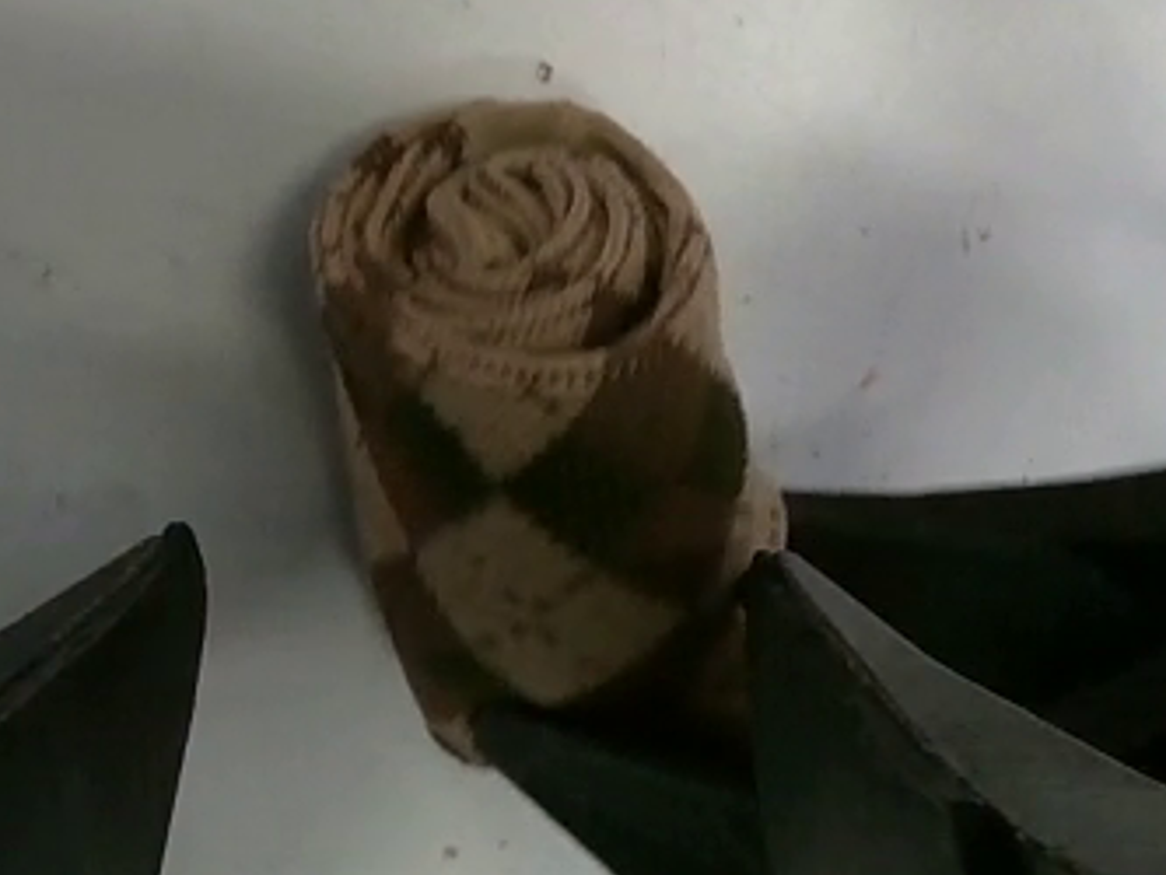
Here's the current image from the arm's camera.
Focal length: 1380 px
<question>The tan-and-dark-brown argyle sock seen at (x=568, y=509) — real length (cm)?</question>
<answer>Estimated 7 cm.</answer>
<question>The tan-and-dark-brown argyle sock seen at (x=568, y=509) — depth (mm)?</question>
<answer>It's about 147 mm away.</answer>
